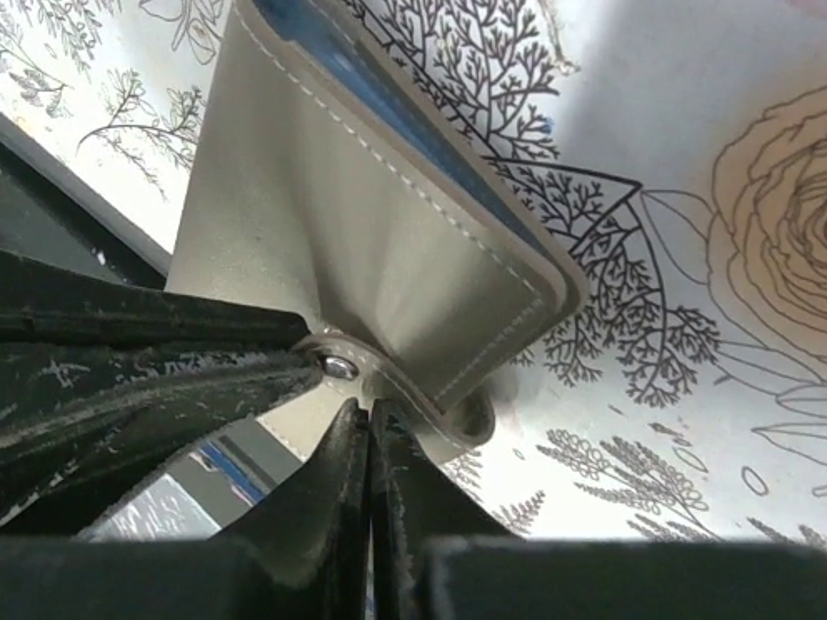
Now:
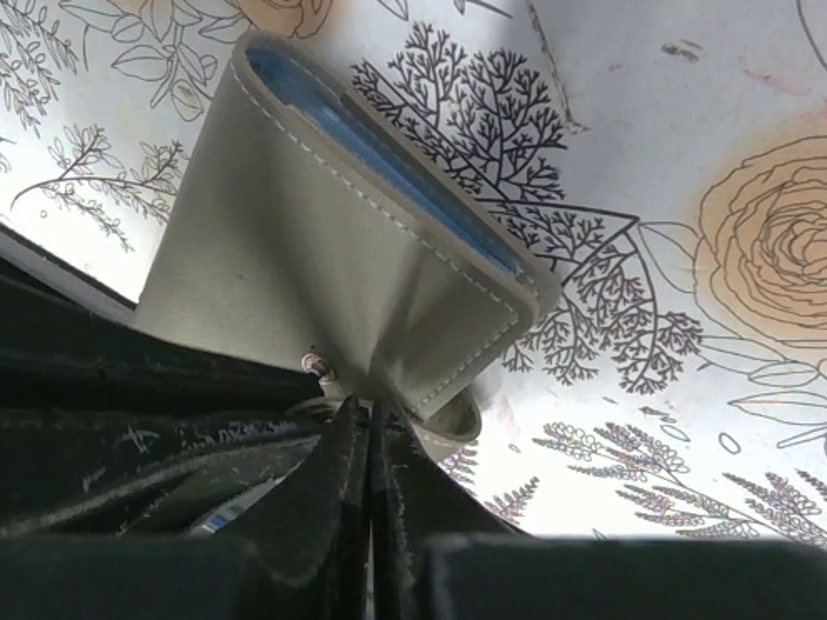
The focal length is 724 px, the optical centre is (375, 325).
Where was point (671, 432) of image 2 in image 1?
[685, 458]
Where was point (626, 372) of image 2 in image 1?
[633, 377]
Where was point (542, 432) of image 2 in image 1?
[546, 439]
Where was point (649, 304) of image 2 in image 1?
[656, 295]
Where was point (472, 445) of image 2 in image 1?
[479, 446]
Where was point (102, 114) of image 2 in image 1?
[136, 57]
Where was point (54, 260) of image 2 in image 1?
[111, 210]
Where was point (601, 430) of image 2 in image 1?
[608, 445]
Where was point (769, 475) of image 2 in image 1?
[803, 529]
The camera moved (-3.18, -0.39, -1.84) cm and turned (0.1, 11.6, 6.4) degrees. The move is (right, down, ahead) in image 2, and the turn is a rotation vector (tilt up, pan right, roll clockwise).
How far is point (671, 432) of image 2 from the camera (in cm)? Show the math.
Same point in image 1: (685, 458)
Lens distortion: small
Without the rotation = (685, 458) rotated by (-0.1, -11.6, -6.4) degrees = (535, 426)
Parallax in x = 535 − 671 = -136 px
Pixels from centre = 535 − 375 = 160 px
Depth = (focal length × move right − pixels from centre × move ahead) / parallax = (724 × (-3.18) − 160 × (-1.84)) / (-136) = (-2302.32 − (-294.4)) / (-136) = -2007.92 / (-136) = 14.8 cm
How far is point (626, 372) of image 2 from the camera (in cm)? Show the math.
Same point in image 1: (633, 377)
Lens distortion: small
Without the rotation = (633, 377) rotated by (-0.1, -11.6, -6.4) degrees = (481, 356)
Parallax in x = 481 − 626 = -145 px
Pixels from centre = 481 − 375 = 106 px
Depth = (focal length × move right − pixels from centre × move ahead) / parallax = (724 × (-3.18) − 106 × (-1.84)) / (-145) = (-2302.32 − (-195.04)) / (-145) = -2107.28 / (-145) = 14.5 cm
